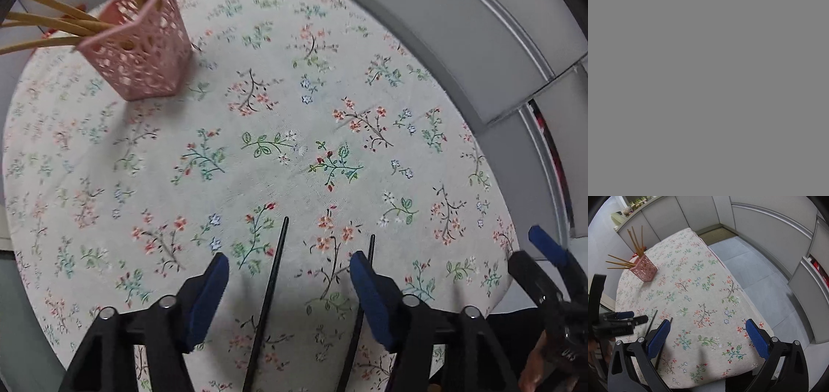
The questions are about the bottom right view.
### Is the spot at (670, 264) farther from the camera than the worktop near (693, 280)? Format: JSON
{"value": true}

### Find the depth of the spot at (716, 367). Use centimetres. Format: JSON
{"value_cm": 13.6}

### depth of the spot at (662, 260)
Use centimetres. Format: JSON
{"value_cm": 38.8}

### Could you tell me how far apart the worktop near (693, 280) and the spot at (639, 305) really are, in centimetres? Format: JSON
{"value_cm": 24.1}

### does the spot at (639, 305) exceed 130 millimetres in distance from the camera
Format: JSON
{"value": true}

